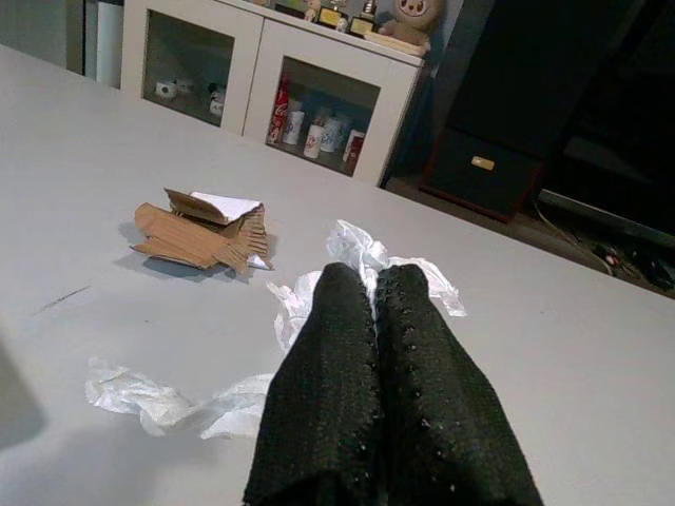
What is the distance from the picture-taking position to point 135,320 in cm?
25.1

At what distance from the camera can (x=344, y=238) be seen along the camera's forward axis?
11.7 centimetres

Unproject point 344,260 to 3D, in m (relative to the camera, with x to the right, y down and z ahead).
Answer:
(0.002, 0.003, 0.113)

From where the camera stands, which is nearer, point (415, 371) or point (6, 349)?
point (415, 371)

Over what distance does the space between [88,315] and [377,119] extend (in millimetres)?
821

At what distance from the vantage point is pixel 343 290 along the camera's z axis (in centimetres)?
8.5

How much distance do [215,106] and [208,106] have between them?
0.152 feet

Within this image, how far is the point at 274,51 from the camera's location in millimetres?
959

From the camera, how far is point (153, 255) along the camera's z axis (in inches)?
11.50

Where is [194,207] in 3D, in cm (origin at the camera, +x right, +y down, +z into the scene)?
(-11.2, -3.3, 33.6)

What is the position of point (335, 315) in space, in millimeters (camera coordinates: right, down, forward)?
(0, 12, 75)

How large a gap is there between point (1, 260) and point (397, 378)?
29.4 centimetres

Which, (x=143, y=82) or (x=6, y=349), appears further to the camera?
(x=143, y=82)

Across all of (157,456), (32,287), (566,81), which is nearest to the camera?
(157,456)

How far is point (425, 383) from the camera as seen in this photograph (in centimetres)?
6.1

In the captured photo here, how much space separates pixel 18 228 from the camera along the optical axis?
0.964ft

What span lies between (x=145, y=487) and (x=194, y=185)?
1.069ft

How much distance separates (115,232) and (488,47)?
837 millimetres

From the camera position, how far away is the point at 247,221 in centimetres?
35.9

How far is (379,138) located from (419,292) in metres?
0.930

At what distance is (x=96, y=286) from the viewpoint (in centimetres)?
26.7

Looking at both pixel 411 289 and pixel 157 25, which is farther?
pixel 157 25

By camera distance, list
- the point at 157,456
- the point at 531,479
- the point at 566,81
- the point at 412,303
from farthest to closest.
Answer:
1. the point at 566,81
2. the point at 157,456
3. the point at 412,303
4. the point at 531,479
